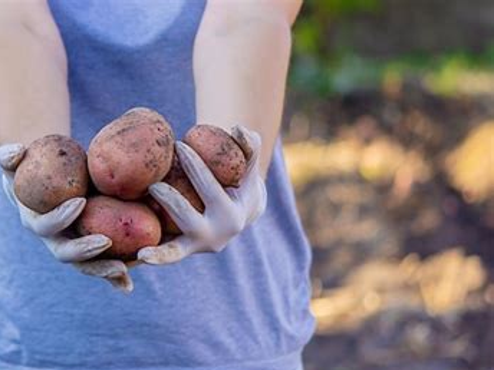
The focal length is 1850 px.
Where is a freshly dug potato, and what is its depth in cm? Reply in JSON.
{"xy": [131, 154], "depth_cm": 162.9}
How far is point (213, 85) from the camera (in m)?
1.788
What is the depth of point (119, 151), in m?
1.639
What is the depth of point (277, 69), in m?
1.817
